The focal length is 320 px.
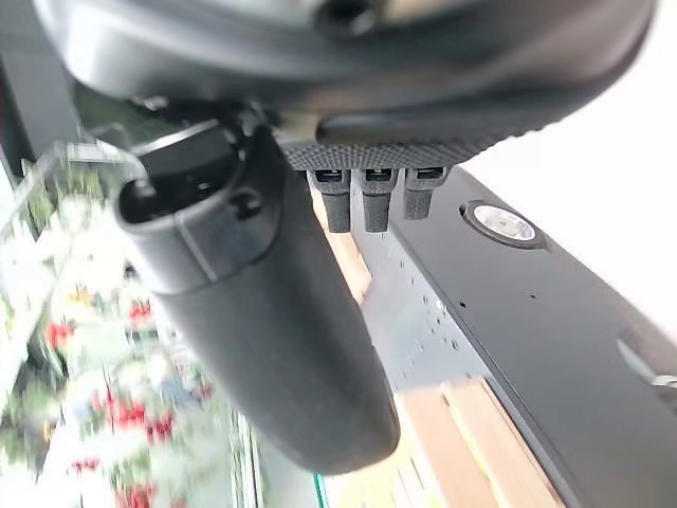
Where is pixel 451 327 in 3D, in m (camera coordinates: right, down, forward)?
(0.169, 0.096, 0.476)

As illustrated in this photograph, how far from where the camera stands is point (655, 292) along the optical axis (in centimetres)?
54.9

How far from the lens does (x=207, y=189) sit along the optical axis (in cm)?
5.7

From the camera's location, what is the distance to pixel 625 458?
35.4 centimetres

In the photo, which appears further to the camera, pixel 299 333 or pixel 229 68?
pixel 299 333

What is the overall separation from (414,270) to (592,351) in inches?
10.98

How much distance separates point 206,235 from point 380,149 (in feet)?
0.159

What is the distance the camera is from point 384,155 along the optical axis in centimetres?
8.4

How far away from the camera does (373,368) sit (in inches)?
3.57

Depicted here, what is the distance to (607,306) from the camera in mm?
531

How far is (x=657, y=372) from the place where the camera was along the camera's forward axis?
0.449 meters

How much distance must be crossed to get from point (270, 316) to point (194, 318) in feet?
0.049

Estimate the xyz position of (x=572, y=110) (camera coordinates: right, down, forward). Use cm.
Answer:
(4.4, -2.9, 6.0)

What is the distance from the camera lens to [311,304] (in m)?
0.070

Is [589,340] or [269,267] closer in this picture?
[269,267]

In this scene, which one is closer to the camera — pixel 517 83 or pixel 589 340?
pixel 517 83

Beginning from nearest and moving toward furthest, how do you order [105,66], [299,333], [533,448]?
[105,66]
[299,333]
[533,448]

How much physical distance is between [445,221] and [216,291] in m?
0.644

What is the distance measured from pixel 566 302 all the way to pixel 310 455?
583 millimetres

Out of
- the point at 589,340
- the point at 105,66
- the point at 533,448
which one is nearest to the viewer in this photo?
the point at 105,66

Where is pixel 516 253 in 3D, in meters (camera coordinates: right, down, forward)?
(0.336, -0.019, 0.601)

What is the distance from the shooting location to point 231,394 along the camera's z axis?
0.075 metres
